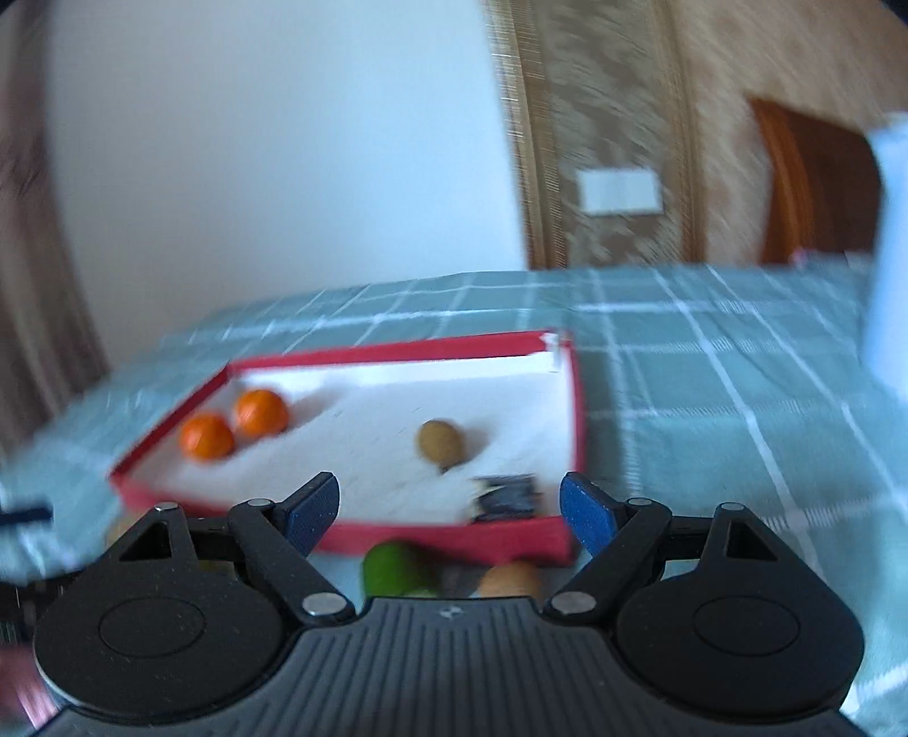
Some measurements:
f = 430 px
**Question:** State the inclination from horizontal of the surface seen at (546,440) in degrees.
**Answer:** 3°

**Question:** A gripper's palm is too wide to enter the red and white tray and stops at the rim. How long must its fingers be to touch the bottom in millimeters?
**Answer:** 32 mm

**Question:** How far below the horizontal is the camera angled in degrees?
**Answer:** 26°

